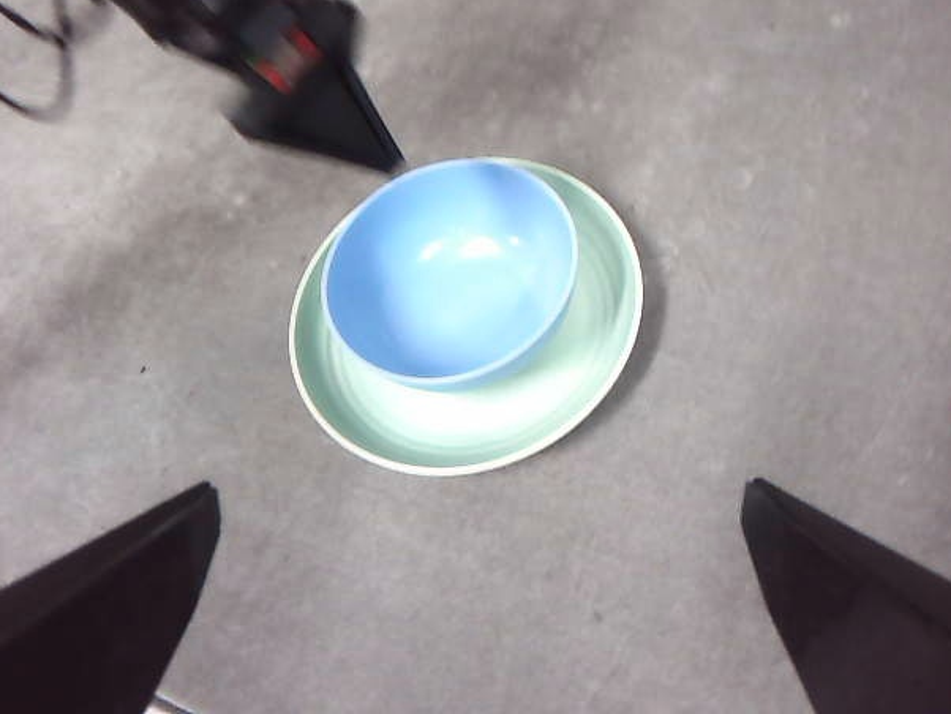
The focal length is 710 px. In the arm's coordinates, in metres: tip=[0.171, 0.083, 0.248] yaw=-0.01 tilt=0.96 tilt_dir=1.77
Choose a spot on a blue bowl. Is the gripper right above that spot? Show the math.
Blue bowl: at (452, 267)
Going straight down, the gripper lands at: (628, 672)
Error right in the image: about -0.080 m
Error up in the image: about 0.224 m
Image right, in the arm's axes = (cos(yaw), sin(yaw)) = (cos(-0.01), sin(-0.01)) = (1.000, -0.010)
Image up, in the arm's axes = (-sin(yaw), cos(yaw)) = (0.010, 1.000)
Move = error right * image right + error up * image up = -0.080 * (1.000, -0.010) + 0.224 * (0.010, 1.000) = (-0.078, 0.225) m
Goal = tip + move = (0.171, 0.083) + (-0.078, 0.225) = (0.093, 0.308) m
Length of the move = sqrt((-0.078)^2 + 0.225^2) = 0.238 m
Lined up (within 0.02 m)? 0.238 >= 0.02, so no
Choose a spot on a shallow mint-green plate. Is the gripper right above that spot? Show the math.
Shallow mint-green plate: at (413, 430)
Going straight down, the gripper lands at: (628, 672)
Error right in the image: about -0.103 m
Error up in the image: about 0.122 m
Image right, in the arm's axes = (cos(yaw), sin(yaw)) = (cos(-0.01), sin(-0.01)) = (1.000, -0.010)
Image up, in the arm's axes = (-sin(yaw), cos(yaw)) = (0.010, 1.000)
Move = error right * image right + error up * image up = -0.103 * (1.000, -0.010) + 0.122 * (0.010, 1.000) = (-0.102, 0.123) m
Goal = tip + move = (0.171, 0.083) + (-0.102, 0.123) = (0.069, 0.206) m
Length of the move = sqrt((-0.102)^2 + 0.123^2) = 0.160 m
Lined up (within 0.02 m)? 0.160 >= 0.02, so no
